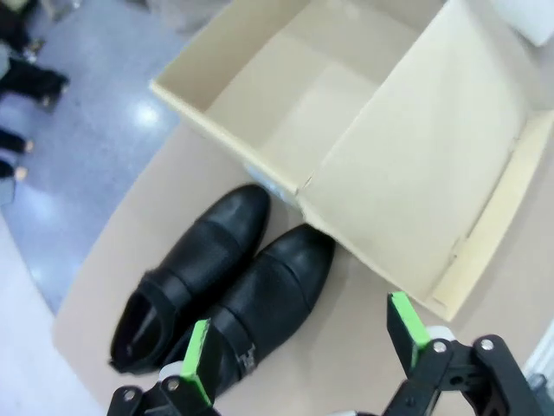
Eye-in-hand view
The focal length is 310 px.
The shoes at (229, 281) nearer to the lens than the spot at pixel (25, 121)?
Yes
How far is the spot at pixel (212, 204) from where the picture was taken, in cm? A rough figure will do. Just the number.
40
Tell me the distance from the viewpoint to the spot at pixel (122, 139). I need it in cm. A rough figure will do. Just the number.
144
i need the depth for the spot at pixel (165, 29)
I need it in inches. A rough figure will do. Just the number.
59
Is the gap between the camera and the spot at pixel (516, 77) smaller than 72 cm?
Yes
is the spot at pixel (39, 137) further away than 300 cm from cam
No
